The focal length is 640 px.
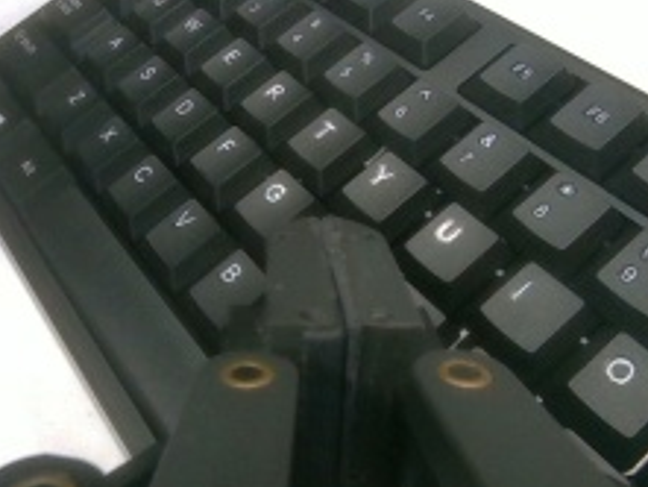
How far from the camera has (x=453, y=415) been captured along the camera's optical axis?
6.4cm

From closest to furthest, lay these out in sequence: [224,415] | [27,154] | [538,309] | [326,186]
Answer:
[224,415] → [538,309] → [326,186] → [27,154]

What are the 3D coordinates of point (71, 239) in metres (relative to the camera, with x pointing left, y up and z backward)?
(0.060, 0.001, -0.146)

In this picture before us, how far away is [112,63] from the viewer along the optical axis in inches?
6.78

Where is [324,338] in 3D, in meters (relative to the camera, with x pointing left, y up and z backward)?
(0.000, -0.011, -0.076)

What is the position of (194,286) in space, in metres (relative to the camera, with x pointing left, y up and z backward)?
(0.027, -0.009, -0.133)

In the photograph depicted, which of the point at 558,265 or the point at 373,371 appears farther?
the point at 558,265

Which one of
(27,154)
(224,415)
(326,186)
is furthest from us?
(27,154)

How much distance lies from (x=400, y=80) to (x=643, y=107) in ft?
0.167

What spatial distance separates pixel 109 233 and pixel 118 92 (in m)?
0.045

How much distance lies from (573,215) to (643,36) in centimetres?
7.8

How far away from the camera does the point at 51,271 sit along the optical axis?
145 millimetres

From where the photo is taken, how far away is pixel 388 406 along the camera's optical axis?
0.079 metres

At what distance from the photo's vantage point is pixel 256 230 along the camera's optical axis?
0.136 metres

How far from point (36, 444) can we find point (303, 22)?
0.400 feet

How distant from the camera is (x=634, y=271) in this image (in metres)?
0.117

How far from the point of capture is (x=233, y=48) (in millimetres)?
165

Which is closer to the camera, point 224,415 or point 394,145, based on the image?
point 224,415

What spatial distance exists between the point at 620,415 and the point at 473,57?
0.085 meters

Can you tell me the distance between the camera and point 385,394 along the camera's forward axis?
7.9cm

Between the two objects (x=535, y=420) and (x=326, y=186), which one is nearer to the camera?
(x=535, y=420)

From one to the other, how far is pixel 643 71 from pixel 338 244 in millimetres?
114

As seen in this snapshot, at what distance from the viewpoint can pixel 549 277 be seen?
0.120 metres
